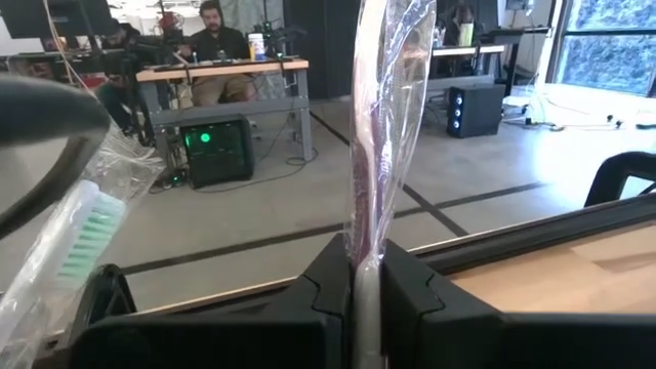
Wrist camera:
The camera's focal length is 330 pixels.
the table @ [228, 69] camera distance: 250.0 centimeters.
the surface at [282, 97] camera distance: 284.9 centimeters.
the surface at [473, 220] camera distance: 198.4 centimeters.
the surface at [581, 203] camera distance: 209.9 centimeters.
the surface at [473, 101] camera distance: 327.1 centimeters.
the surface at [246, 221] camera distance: 212.6 centimeters.
